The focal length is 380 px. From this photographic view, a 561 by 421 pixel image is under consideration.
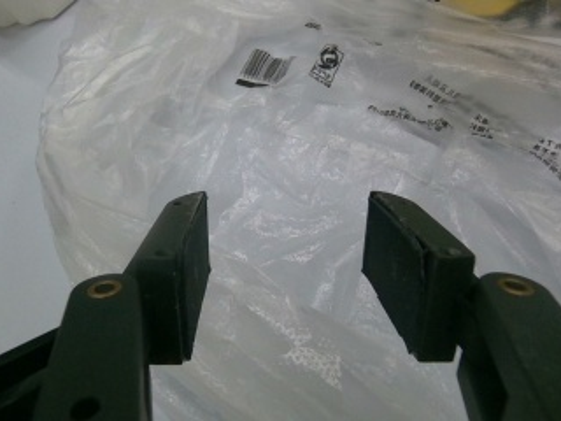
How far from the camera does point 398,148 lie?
0.188m

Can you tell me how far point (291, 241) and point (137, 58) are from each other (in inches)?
6.65

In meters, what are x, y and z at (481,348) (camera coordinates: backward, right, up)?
(-0.071, 0.037, -0.025)

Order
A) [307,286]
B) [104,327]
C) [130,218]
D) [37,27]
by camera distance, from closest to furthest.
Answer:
[104,327] → [307,286] → [130,218] → [37,27]

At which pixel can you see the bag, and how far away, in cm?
(288, 158), 19.6 cm

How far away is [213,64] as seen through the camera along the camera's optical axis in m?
0.239

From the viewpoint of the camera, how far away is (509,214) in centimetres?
16.3

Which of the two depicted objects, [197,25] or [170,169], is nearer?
[170,169]

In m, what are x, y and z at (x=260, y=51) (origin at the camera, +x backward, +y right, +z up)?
(-0.235, -0.013, 0.098)

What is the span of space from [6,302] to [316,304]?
15.5cm

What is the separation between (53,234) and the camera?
0.198 meters

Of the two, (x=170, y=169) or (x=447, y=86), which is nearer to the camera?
(x=447, y=86)

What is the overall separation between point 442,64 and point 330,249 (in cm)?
10.1

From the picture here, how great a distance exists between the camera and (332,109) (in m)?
0.205

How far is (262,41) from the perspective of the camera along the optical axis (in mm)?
239

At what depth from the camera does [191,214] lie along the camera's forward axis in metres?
0.093

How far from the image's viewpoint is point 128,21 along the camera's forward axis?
268 mm

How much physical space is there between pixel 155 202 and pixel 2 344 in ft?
0.320
